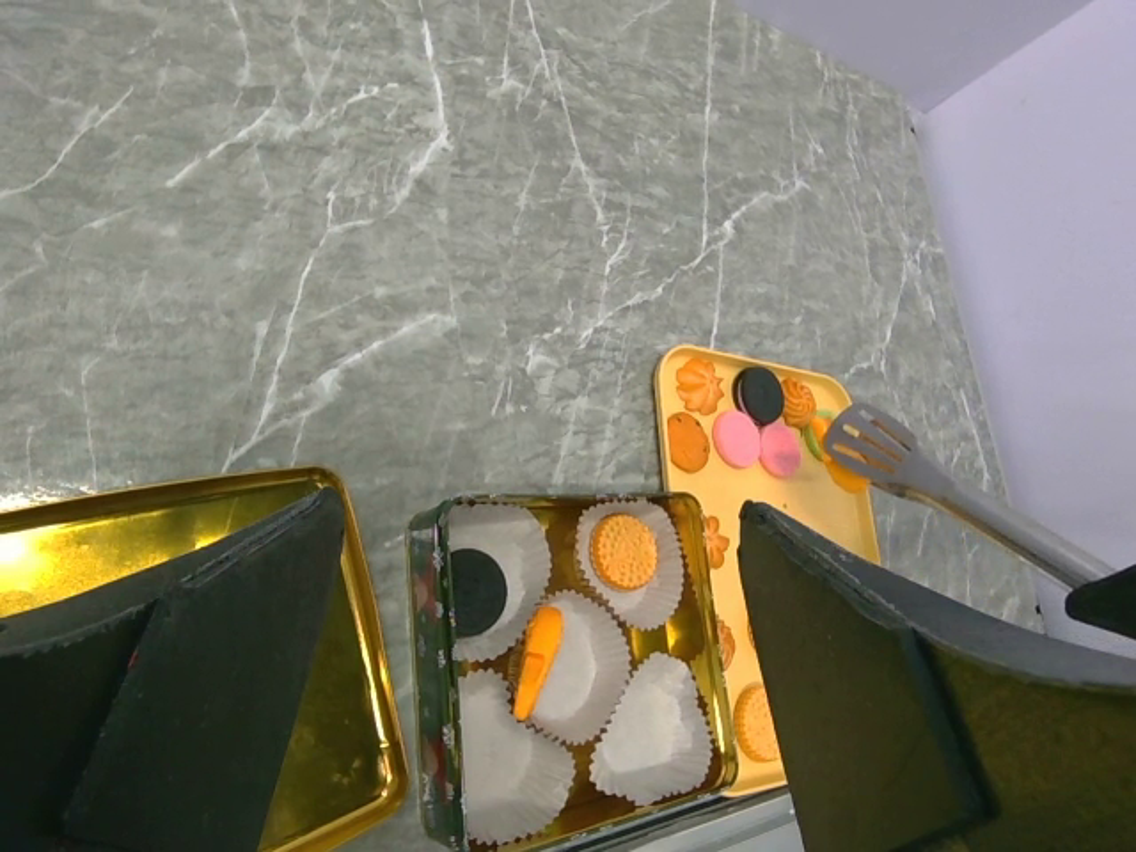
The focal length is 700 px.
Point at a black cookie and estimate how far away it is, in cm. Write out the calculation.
Position in the image: (476, 583)
Edges: (479, 551), (479, 634)
Apparent span = 634 − 551 = 83 px
Real span ≈ 4.4 cm
Depth = focal length × real span ÷ apparent span = 700 × 4.4 ÷ 83 = 37.1 cm
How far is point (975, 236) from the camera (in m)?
0.843
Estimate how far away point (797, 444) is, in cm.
56.7
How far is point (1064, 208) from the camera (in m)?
0.763
